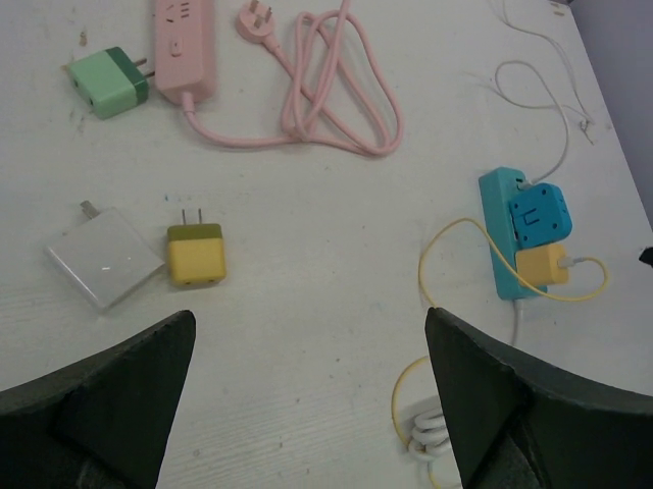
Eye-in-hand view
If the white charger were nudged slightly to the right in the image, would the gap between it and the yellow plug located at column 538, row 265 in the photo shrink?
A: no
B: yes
B
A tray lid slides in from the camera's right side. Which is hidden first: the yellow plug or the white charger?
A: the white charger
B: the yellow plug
B
